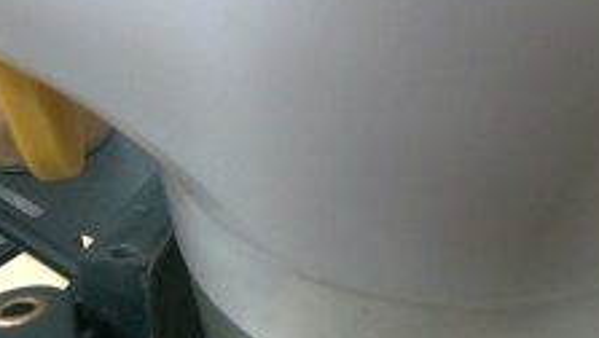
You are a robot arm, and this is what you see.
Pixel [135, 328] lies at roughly 7.5 centimeters from the camera.
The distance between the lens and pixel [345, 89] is 4.4 centimeters.
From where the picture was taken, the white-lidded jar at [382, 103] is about 4.3 centimeters away.
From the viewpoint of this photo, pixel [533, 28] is 3.9 centimeters away.
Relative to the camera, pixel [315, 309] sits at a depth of 6.2 centimeters.
